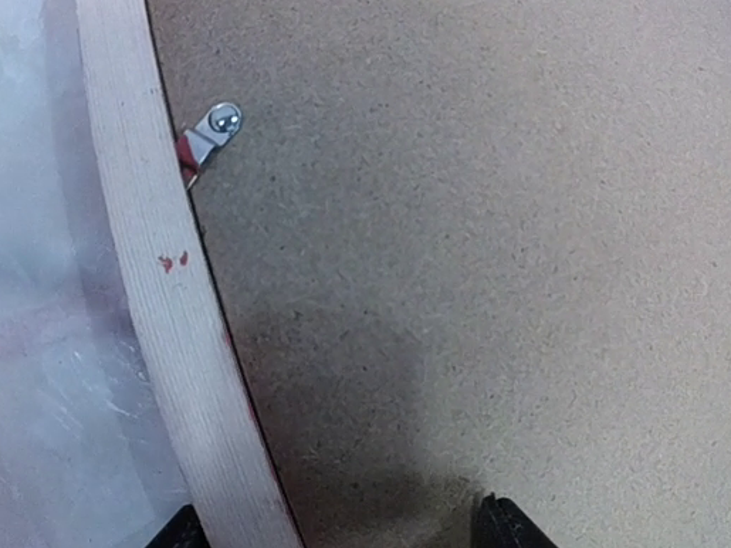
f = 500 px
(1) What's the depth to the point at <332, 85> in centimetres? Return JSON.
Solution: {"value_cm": 10.8}
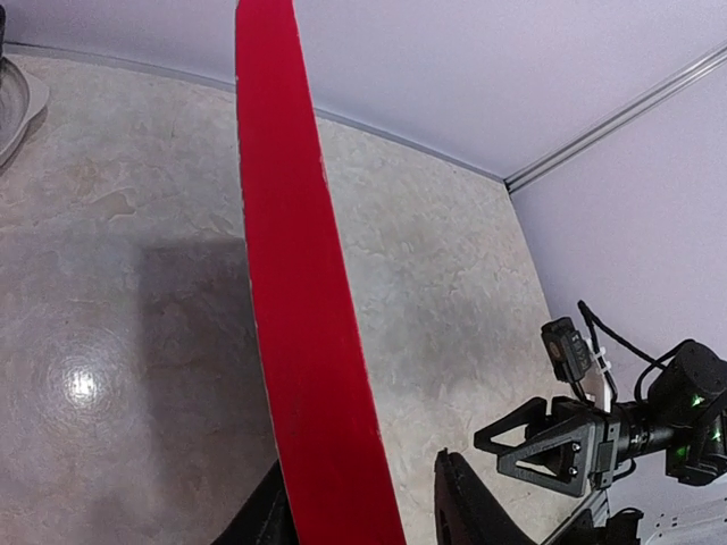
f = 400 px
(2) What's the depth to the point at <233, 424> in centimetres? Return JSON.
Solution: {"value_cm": 32.2}
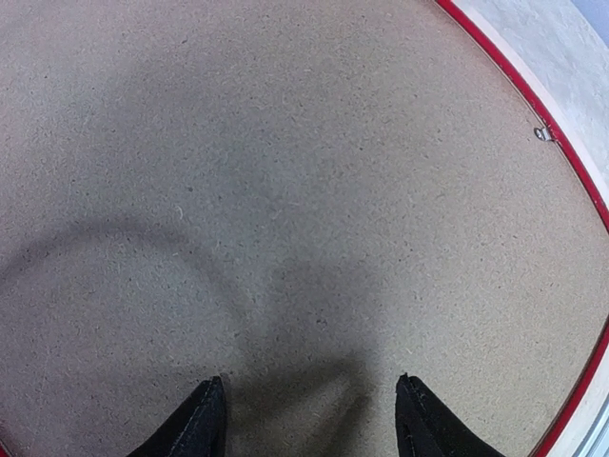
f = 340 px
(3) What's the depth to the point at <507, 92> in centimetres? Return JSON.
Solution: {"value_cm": 15.6}
